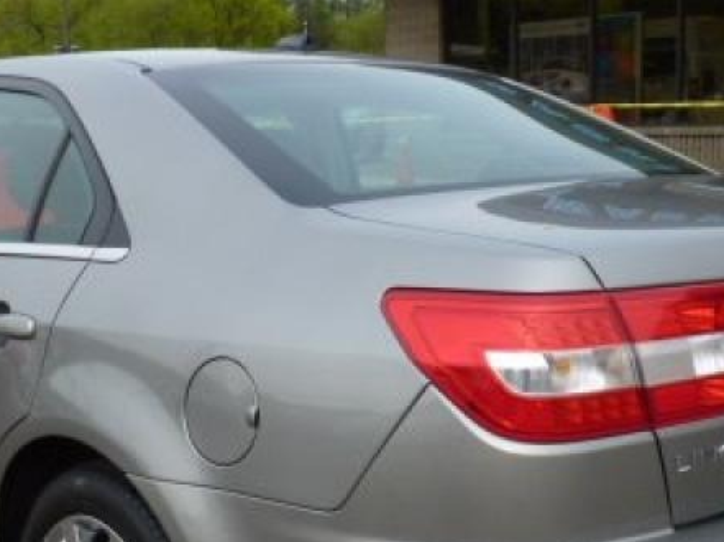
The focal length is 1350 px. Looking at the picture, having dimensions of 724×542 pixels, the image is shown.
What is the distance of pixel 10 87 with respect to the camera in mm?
3402

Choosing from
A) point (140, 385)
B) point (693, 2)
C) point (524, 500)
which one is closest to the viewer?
point (524, 500)

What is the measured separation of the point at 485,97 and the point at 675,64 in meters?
16.3

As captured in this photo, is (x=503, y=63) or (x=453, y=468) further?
(x=503, y=63)

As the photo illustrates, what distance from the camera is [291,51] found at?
12.2ft

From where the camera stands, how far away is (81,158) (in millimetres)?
3040

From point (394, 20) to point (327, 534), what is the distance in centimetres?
2130

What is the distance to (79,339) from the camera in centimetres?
275

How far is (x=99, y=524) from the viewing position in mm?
2704

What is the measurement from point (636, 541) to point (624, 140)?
1593 mm

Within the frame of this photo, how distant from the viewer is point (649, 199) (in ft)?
9.11

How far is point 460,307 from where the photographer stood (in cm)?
222

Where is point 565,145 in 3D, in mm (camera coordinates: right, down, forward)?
(491, -300, 3323)

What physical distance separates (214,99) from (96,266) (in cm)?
48

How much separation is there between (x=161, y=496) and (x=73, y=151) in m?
0.94

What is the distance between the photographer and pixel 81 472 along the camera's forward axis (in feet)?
9.04

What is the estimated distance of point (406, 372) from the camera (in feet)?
7.25

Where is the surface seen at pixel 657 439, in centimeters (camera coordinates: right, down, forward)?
(48, 27, 219)

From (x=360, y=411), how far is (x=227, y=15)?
64927 millimetres

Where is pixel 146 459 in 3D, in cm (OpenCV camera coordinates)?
(-41, 36, 253)

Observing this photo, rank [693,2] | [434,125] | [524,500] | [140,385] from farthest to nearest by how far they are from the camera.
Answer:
[693,2] → [434,125] → [140,385] → [524,500]

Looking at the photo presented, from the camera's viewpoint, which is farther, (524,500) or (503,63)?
(503,63)

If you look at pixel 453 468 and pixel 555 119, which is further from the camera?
pixel 555 119
